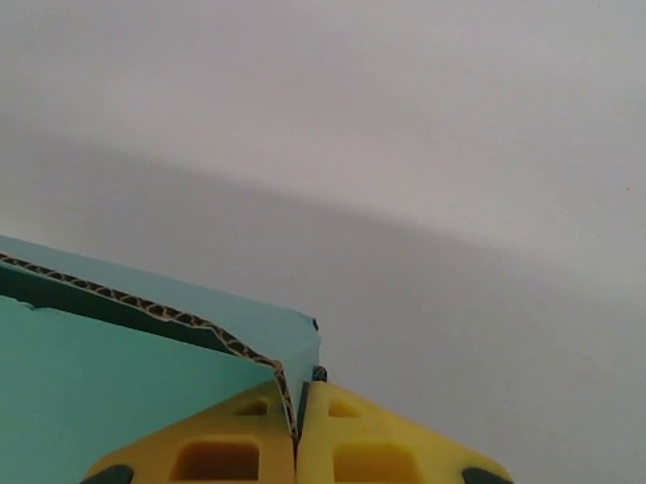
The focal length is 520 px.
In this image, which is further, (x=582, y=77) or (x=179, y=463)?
(x=582, y=77)

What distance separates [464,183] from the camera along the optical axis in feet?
0.791

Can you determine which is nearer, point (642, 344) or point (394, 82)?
point (642, 344)

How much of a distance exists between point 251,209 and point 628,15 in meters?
0.232

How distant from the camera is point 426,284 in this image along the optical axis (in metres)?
0.220

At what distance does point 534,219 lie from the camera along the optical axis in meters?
0.229

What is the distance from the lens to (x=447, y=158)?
0.816 ft

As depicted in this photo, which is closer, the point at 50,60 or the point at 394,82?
the point at 394,82

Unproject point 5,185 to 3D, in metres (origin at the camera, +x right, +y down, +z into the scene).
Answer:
(-0.172, -0.031, 0.269)

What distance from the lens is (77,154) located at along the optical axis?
0.898 feet

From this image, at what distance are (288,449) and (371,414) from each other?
0.053 ft

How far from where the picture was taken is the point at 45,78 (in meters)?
0.307

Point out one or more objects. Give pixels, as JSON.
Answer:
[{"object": "box", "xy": [20, 383]}]

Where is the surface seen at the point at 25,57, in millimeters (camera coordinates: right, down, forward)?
(-194, -120, 319)

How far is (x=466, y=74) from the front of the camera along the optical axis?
273mm

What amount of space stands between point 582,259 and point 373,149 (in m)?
0.105

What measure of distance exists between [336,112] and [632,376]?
6.89 inches

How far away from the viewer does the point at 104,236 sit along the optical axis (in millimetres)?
246
